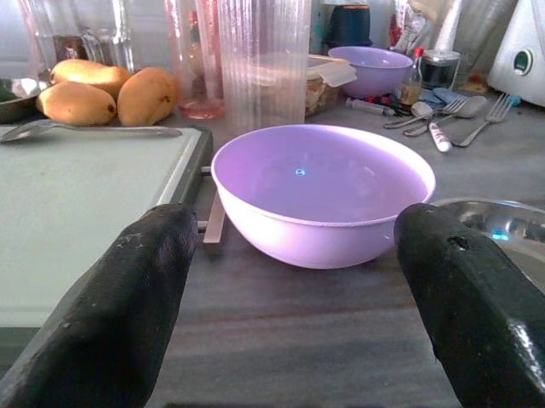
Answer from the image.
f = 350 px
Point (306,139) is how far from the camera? That's 27.1 cm.
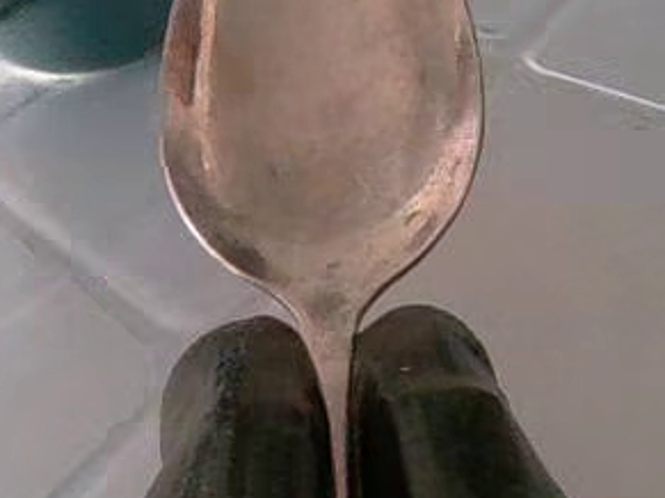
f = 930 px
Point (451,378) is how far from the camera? That's 8.0 cm.
